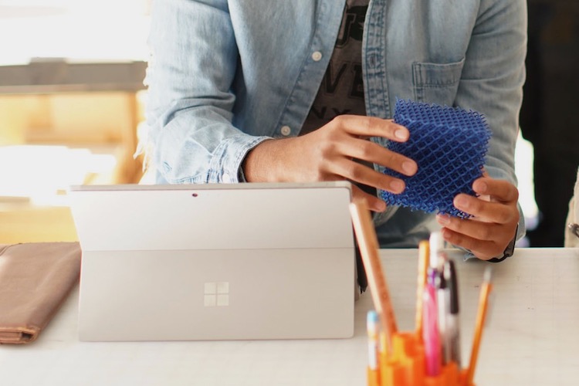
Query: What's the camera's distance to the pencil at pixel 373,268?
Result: 100.3 centimetres.
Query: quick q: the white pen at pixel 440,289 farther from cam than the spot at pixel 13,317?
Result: No.
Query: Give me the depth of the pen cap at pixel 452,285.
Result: 98.0 centimetres.
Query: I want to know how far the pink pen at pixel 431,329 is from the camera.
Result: 97.9 centimetres.
